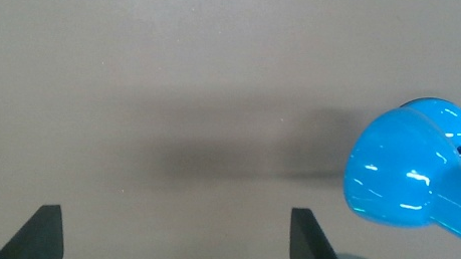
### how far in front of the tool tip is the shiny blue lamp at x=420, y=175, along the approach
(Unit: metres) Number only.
0.158

